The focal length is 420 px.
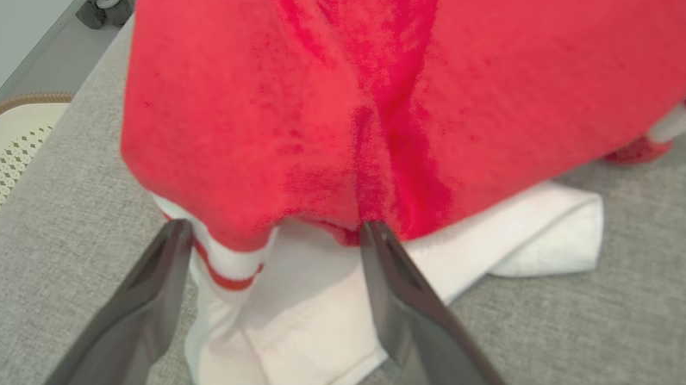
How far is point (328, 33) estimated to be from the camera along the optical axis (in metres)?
0.109

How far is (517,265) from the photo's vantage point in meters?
0.110

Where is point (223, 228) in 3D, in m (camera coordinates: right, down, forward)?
(-0.024, 0.007, 0.083)

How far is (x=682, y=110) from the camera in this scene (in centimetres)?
10.6

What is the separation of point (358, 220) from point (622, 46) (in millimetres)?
65

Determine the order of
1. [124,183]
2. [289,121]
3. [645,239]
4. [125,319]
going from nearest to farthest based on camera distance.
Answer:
[125,319], [289,121], [645,239], [124,183]

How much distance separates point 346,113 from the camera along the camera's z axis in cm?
9.5

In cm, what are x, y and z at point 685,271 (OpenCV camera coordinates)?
(7.9, 1.9, 11.0)

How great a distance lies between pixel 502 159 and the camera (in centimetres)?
10.1

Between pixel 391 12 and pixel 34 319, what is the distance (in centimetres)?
15.3

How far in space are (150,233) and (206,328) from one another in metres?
0.057

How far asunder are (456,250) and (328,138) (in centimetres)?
4.1

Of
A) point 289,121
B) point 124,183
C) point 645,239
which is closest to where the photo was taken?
point 289,121

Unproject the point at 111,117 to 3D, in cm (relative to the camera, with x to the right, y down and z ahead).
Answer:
(-10.3, -3.4, 17.4)

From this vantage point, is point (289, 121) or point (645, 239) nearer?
point (289, 121)

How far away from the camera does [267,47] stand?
0.097 meters

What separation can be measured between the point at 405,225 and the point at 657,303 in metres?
0.060

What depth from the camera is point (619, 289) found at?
0.110 meters

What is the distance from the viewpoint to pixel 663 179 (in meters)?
0.121

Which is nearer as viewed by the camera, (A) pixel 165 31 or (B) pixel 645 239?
(A) pixel 165 31

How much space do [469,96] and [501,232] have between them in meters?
0.032

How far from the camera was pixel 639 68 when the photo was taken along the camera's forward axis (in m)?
0.097

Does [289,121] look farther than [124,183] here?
No
